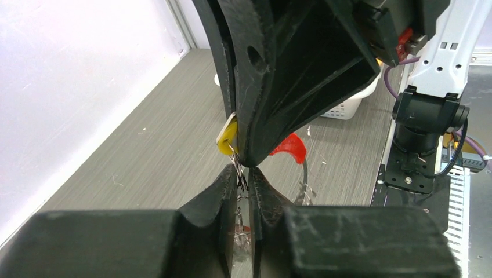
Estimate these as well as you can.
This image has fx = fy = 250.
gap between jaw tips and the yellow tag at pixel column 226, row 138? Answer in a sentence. The distance separating the yellow tag at pixel column 226, row 138 from the fingertips is 2.9 cm.
